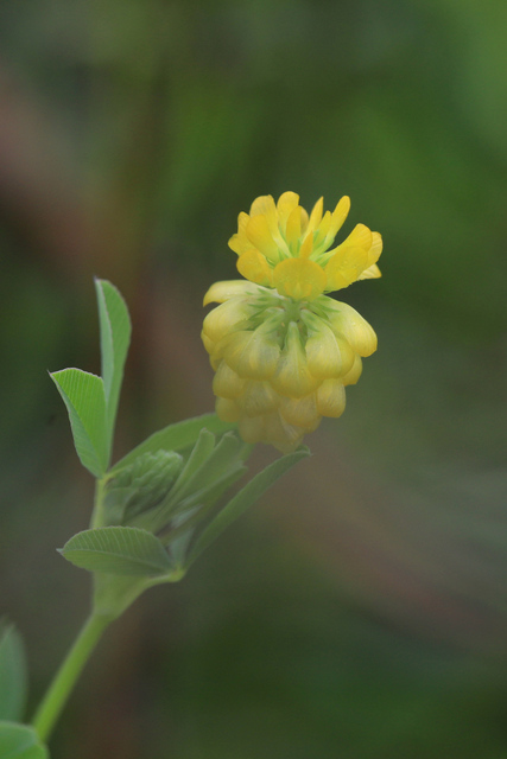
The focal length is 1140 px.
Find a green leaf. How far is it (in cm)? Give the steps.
Location: (113, 344)
Opposite edges: (109, 282), (112, 438)
Apparent size = √((112 − 109)² + (438 − 282)²) = 156 px
Actual size ≈ 1.1 cm
Distance from the camera = focal length × actual size ÷ apparent size = 1140 × 1.1 ÷ 156 = 8.0 cm
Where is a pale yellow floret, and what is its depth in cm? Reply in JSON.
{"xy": [293, 368], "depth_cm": 6.9}
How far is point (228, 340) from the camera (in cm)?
7.1
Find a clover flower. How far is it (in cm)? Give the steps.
Location: (287, 320)
Opposite edges: (266, 441), (321, 199)
Apparent size = √((321 − 266)² + (441 − 199)²) = 248 px
Actual size ≈ 1.5 cm
Distance from the camera = focal length × actual size ÷ apparent size = 1140 × 1.5 ÷ 248 = 6.9 cm
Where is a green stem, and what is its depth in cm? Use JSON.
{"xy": [68, 675], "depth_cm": 7.9}
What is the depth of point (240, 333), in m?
0.071
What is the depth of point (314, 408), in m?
0.070
